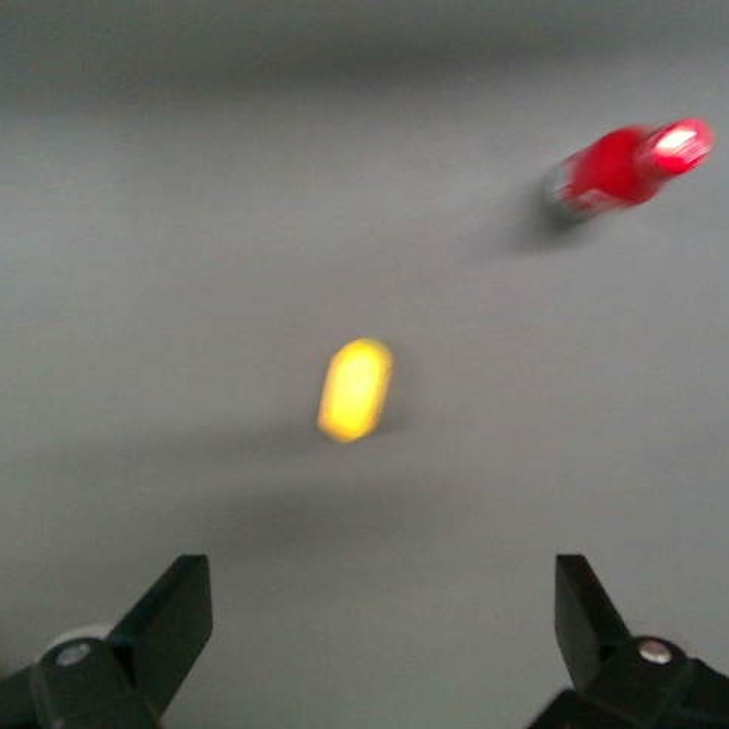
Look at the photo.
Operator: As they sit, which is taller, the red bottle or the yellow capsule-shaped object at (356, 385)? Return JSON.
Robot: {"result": "red bottle"}
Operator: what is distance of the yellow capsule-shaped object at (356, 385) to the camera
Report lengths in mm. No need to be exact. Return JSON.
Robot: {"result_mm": 466}
